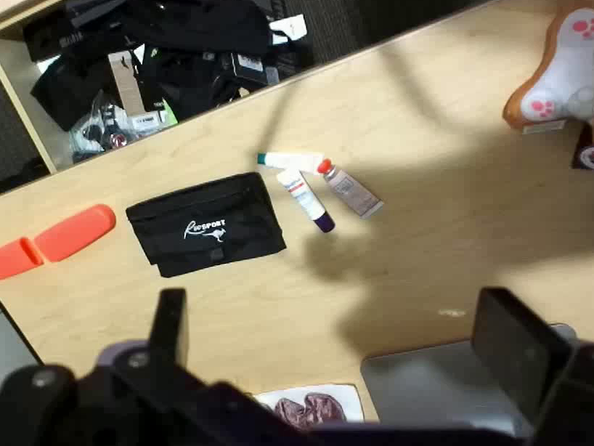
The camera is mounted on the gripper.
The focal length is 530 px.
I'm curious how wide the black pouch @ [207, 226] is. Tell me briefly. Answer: That'd be about 99 mm.
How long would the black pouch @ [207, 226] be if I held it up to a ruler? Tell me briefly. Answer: Somewhere around 166 mm.
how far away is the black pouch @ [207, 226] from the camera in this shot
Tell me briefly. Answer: 617 mm, roughly.
